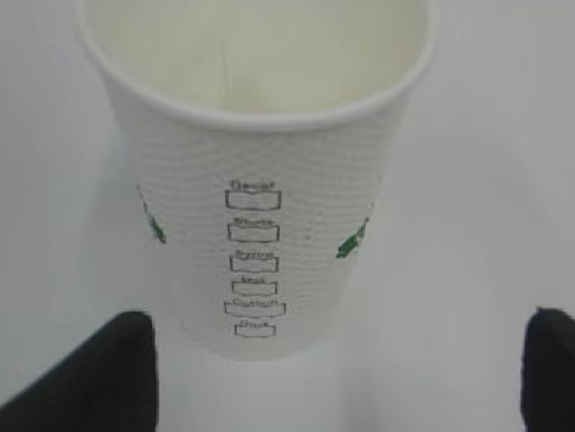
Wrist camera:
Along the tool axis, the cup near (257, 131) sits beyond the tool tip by 2.7 cm.
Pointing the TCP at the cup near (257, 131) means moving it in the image up.
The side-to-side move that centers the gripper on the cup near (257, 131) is 1.6 cm to the left.
